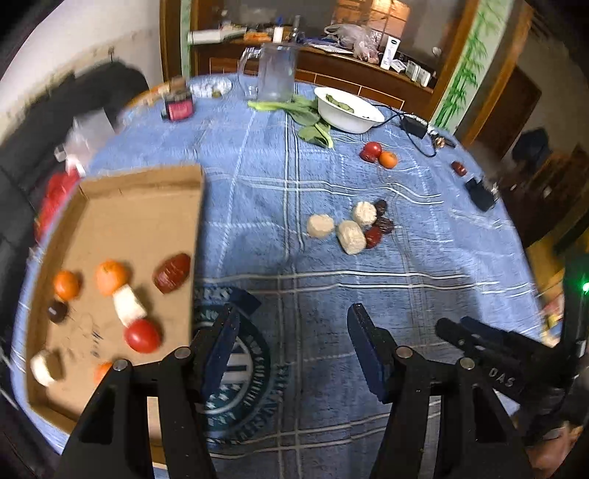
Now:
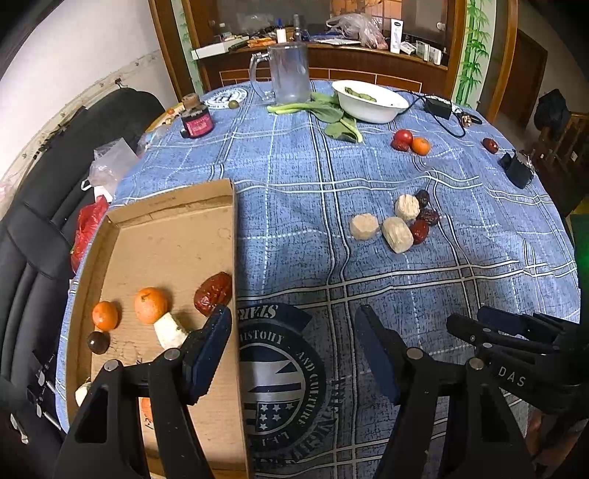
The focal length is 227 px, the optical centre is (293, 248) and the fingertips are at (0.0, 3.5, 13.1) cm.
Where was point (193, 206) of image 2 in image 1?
[162, 187]
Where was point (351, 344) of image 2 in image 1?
[296, 333]
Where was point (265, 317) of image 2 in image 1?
[218, 298]
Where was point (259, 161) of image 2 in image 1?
[231, 152]
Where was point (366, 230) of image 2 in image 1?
[321, 230]
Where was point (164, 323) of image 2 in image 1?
[123, 296]
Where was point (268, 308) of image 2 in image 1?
[221, 291]
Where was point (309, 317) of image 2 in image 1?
[258, 303]
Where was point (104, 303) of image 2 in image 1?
[67, 273]
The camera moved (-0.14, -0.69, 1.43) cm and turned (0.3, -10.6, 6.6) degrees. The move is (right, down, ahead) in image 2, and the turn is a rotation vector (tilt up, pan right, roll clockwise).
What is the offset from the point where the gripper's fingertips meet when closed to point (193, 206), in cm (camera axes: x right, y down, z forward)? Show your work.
Match in image 1: (162, 187)
Lens distortion: too large to triangulate
Estimated depth ≈ 26.5 cm
Right of the camera ≈ -12.8 cm
Down from the camera ≈ -5.3 cm
From the fingertips = (right, down, depth) - fingertips = (-12.8, -5.3, 26.5) - (0.0, 3.5, 13.1) = (-12.8, -8.8, 13.4) cm
Is that point where the fingertips would close? no
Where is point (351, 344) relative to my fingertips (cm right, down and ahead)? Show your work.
Match in image 1: (296, 333)
Lens distortion: too large to triangulate
Estimated depth ≈ 17.8 cm
Right of the camera ≈ 5.0 cm
Down from the camera ≈ 8.3 cm
From the fingertips = (right, down, depth) - fingertips = (5.0, 8.3, 17.8) - (0.0, 3.5, 13.1) = (5.0, 4.8, 4.7) cm
Is that point where the fingertips would close? no
